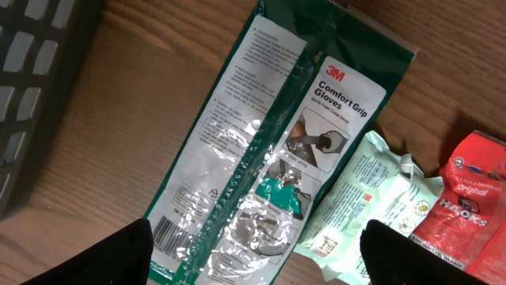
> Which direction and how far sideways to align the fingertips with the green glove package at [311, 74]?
47 millimeters right.
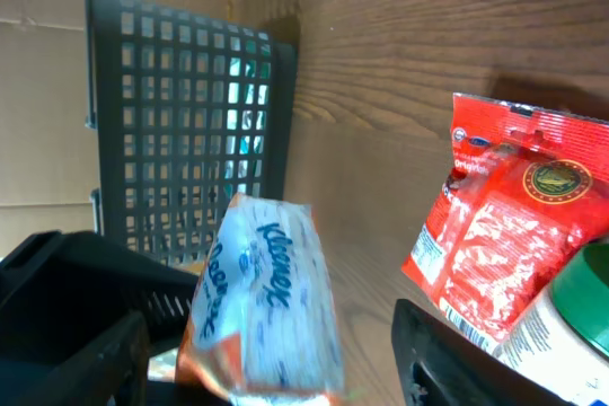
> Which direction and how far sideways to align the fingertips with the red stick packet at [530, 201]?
146 millimeters right.
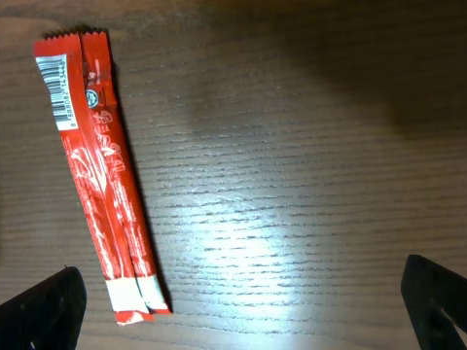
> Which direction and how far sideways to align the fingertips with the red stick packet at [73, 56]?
71 millimeters left.
